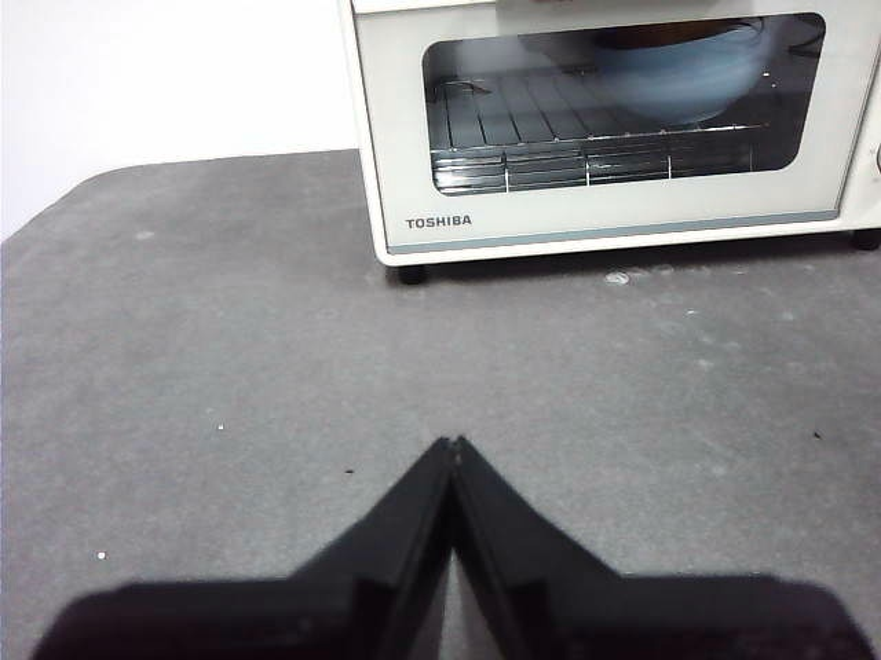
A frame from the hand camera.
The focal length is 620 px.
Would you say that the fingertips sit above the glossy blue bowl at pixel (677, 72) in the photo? no
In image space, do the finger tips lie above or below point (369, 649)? above
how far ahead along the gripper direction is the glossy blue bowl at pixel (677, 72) roughly 0.270 m
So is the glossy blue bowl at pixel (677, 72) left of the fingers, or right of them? right
